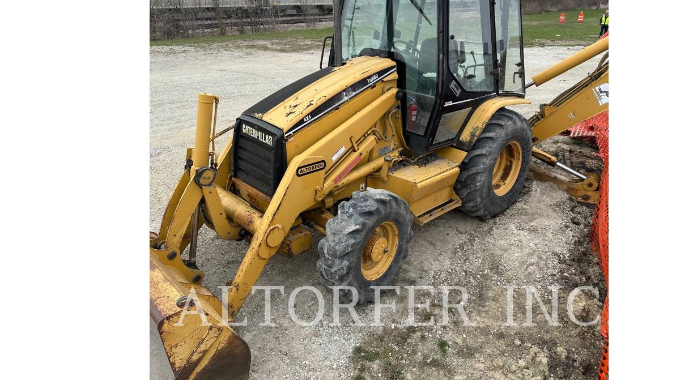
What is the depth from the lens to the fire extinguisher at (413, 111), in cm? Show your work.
Edge pixels: (412, 95), (412, 132)
Physical span across the view: about 32.2 cm
Span in the image = 132 - 95 = 37 px
Focal length: about 510 px
Distance = focal length * physical span / span in the image = 510 * 32.2 / 37 = 443.8 cm
